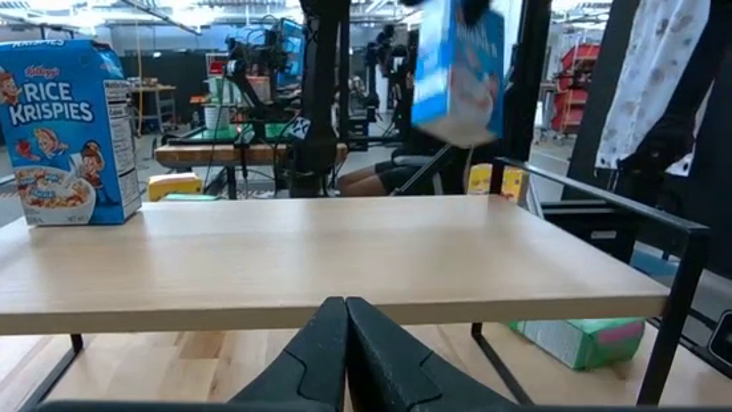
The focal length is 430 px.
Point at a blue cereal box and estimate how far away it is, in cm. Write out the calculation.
Location: (57, 77)
Opposite edges: (52, 39), (74, 223)
Span in the image = √((74 − 52)² + (223 − 39)²) = 185 px
Actual span ≈ 12.4 cm
Depth = focal length × actual span / span in the image = 430 × 12.4 / 185 = 28.8 cm
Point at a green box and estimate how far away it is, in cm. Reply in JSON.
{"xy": [589, 343], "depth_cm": 36.5}
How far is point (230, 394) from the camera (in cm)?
34.6
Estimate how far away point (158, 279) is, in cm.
22.7
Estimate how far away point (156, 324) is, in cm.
19.8
